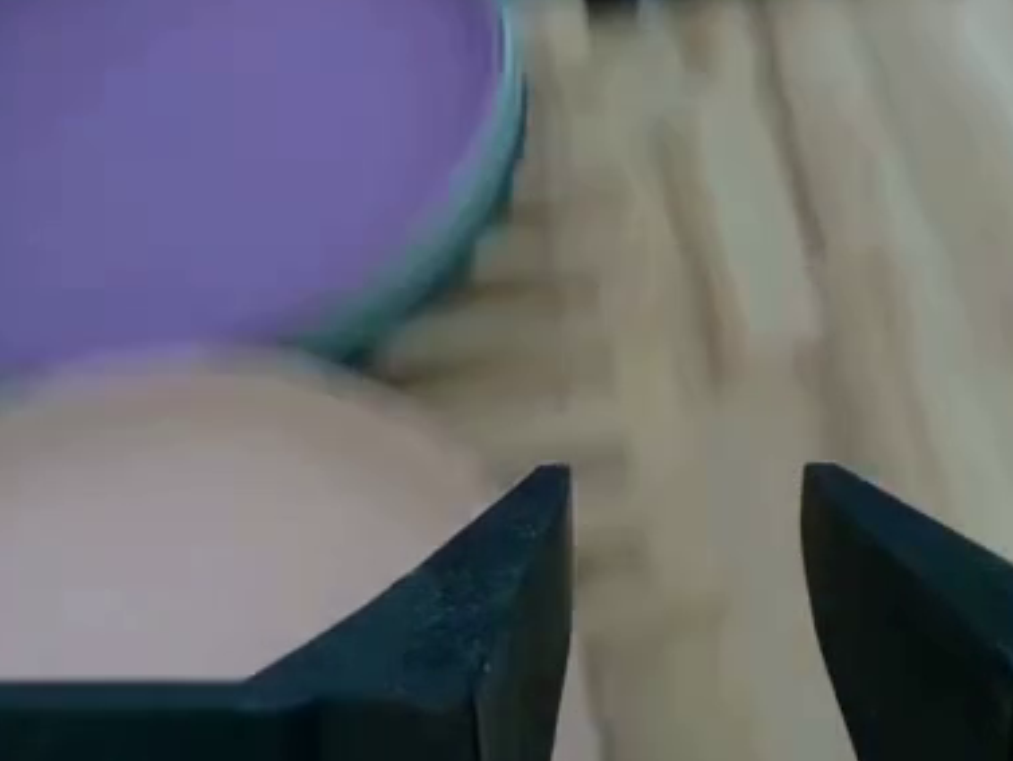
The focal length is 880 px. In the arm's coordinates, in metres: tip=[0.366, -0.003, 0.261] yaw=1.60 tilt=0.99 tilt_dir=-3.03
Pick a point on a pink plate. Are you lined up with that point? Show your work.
Pink plate: at (114, 517)
Going straight down, the gripper lands at: (716, 702)
Offset right in the image ≈ -0.134 m
Offset up in the image ≈ 0.035 m
Image right, in the arm's axes = (cos(yaw), sin(yaw)) = (cos(1.60), sin(1.60)) = (-0.029, 1.000)
Image up, in the arm's axes = (-sin(yaw), cos(yaw)) = (-1.000, -0.029)
Move = offset right × image right + offset up × image up = -0.134 × (-0.029, 1.000) + 0.035 × (-1.000, -0.029) = (-0.031, -0.135) m
Goal = tip + move = (0.366, -0.003) + (-0.031, -0.135) = (0.335, -0.138) m
Distance to move = √((-0.031)² + (-0.135)²) = 0.139 m
Lined up (within 0.02 m)? 0.139 ≥ 0.02, so no
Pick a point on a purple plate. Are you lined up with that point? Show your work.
Purple plate: at (151, 114)
Going straight down, the gripper lands at: (716, 702)
Offset right in the image ≈ -0.165 m
Offset up in the image ≈ 0.168 m
Image right, in the arm's axes = (cos(yaw), sin(yaw)) = (cos(1.60), sin(1.60)) = (-0.029, 1.000)
Image up, in the arm's axes = (-sin(yaw), cos(yaw)) = (-1.000, -0.029)
Move = offset right × image right + offset up × image up = -0.165 × (-0.029, 1.000) + 0.168 × (-1.000, -0.029) = (-0.163, -0.170) m
Goal = tip + move = (0.366, -0.003) + (-0.163, -0.170) = (0.203, -0.173) m
Distance to move = √((-0.163)² + (-0.170)²) = 0.236 m
Lined up (within 0.02 m)? 0.236 ≥ 0.02, so no
